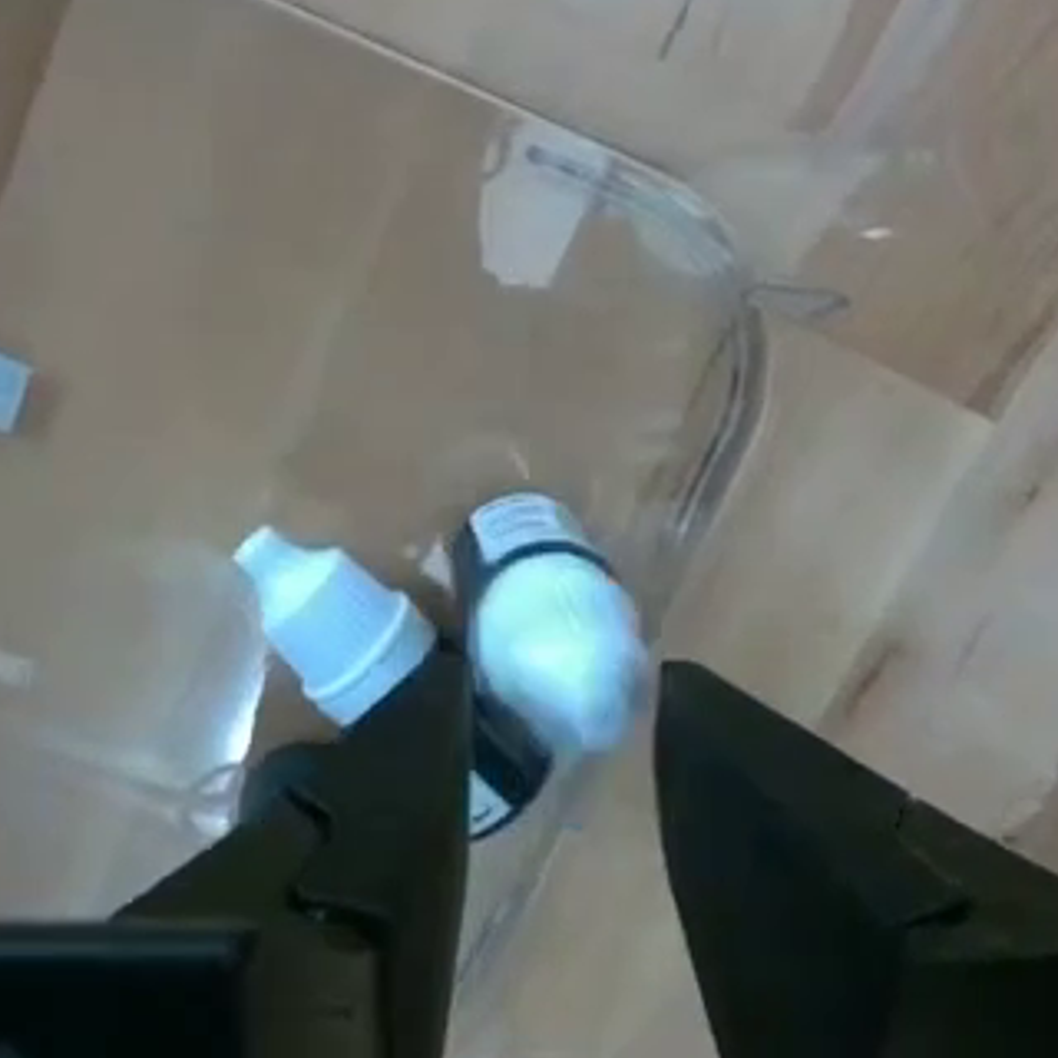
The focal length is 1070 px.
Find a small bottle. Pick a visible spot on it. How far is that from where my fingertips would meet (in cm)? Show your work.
Where the fingertips would meet: pixel (584, 714), depth ≈ 11.0 cm
Small bottle: pixel (560, 656), depth ≈ 11.7 cm
Forward = object depth - fingertip depth = 11.7 - 11.0 = 0.7 cm
Right of the fingertips ≈ -0.2 cm
Down from the fingertips ≈ -0.5 cm
Straight-line distance = sqrt(forward^2 + right^2 + down^2) = sqrt(0.7^2 + (-0.2)^2 + (-0.5)^2) = 0.9 cm
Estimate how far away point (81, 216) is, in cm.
13.4
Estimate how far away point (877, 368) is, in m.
0.152
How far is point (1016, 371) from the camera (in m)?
0.154
